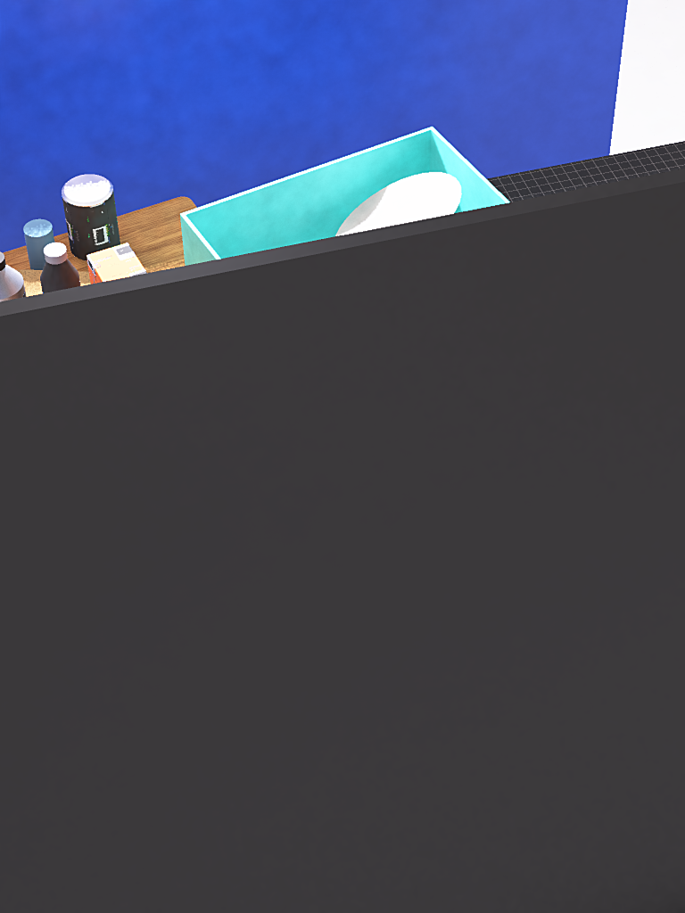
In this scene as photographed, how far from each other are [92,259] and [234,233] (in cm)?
22.1

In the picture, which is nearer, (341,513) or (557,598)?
(341,513)

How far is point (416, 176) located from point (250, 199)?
238 millimetres

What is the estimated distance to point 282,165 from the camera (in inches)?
117.02

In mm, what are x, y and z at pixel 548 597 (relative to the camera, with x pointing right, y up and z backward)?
(250, -172, -2123)

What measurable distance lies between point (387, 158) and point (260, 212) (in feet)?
0.67

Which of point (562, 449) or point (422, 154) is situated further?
point (422, 154)

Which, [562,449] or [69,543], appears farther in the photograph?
[562,449]

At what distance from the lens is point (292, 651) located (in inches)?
80.77

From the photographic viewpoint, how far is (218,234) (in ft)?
7.95

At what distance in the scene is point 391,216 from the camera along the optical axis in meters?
2.45

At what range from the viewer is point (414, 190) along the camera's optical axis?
8.034ft

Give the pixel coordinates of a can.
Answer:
(90, 215)

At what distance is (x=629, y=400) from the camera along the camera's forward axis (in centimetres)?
191.2

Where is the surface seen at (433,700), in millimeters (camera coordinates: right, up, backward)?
(115, -308, -2206)

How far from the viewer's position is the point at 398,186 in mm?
2465

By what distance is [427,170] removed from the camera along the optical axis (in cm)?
255.0

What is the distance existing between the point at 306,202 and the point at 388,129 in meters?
0.57
